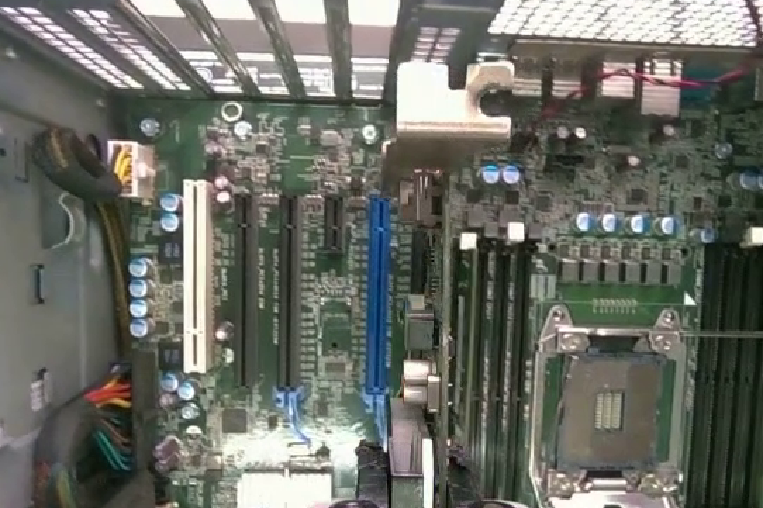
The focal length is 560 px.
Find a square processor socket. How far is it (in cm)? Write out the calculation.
Pixel: (611, 390)
Edges: (605, 469), (615, 355)
Apparent size = √((615 - 605)² + (469 - 355)²) = 114 px
True size ≈ 5.7 cm
Depth = focal length · true size / apparent size = 560 · 5.7 / 114 = 28.0 cm
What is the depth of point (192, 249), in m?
0.24
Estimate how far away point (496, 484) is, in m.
0.27
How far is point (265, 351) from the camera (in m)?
0.26
